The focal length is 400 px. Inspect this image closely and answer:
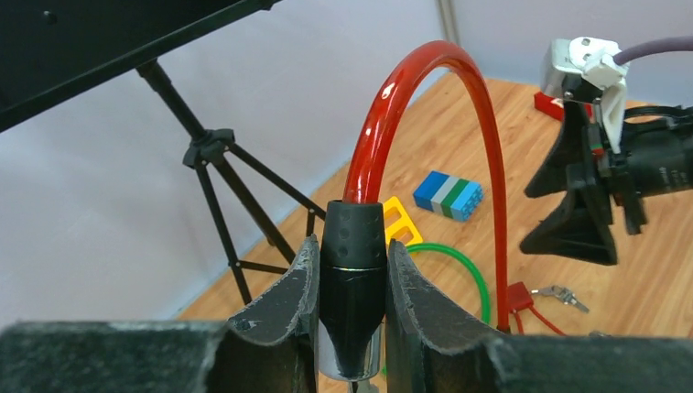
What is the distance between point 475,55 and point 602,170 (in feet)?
2.543

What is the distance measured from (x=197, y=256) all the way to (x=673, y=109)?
0.716 meters

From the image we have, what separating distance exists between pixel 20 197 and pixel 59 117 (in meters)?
0.121

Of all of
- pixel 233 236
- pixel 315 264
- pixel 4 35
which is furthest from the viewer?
pixel 233 236

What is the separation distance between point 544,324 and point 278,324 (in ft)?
1.625

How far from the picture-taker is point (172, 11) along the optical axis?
0.361 m

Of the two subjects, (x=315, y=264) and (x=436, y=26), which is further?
(x=436, y=26)

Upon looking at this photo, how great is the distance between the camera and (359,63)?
0.829 m

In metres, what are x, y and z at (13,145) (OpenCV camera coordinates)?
(-0.436, -0.067, 0.532)

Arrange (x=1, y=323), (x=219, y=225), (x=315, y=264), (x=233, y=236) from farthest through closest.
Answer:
(x=233, y=236) > (x=1, y=323) > (x=219, y=225) > (x=315, y=264)

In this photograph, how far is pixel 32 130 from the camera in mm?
540

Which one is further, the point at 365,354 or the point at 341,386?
the point at 341,386

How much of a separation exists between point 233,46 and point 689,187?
0.633m

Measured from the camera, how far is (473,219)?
632 millimetres

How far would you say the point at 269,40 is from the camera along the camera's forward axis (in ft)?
2.288

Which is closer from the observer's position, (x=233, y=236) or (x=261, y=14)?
(x=261, y=14)

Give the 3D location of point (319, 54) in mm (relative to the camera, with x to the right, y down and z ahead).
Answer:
(-51, -273, 768)

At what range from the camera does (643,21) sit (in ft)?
2.100

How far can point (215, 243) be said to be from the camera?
2.482ft

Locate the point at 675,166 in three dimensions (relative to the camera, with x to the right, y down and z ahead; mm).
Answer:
(223, -21, 258)

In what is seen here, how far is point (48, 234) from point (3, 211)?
0.203 ft

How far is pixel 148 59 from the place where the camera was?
1.218 feet

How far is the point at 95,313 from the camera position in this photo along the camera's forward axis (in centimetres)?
66.2
